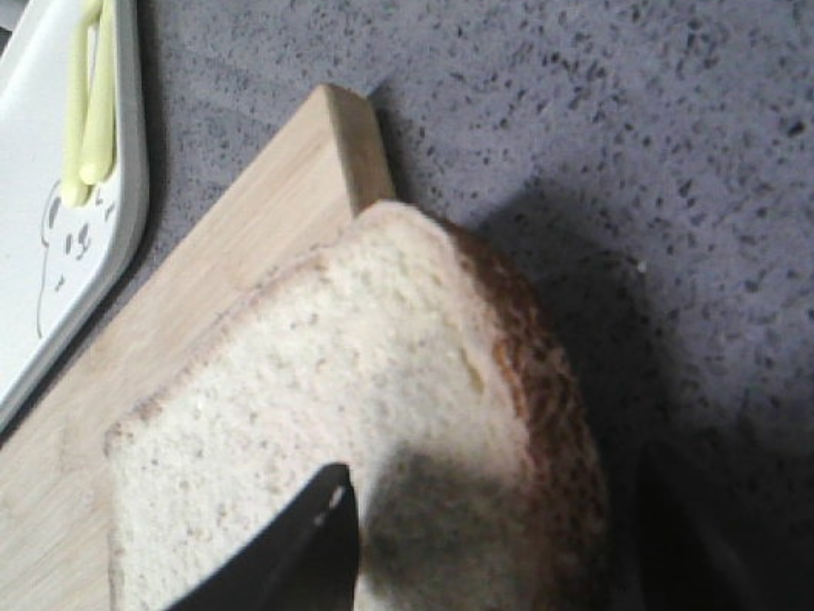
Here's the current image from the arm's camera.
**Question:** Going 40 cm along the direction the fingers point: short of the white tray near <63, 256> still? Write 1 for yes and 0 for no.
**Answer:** 0

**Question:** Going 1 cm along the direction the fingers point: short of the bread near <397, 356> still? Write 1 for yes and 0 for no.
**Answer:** 1

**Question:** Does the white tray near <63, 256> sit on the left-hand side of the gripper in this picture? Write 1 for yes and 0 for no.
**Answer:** 1

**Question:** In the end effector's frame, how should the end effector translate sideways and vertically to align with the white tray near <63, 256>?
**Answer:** 20.9 cm to the left and 3.7 cm down

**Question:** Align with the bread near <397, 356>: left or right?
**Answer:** Left!

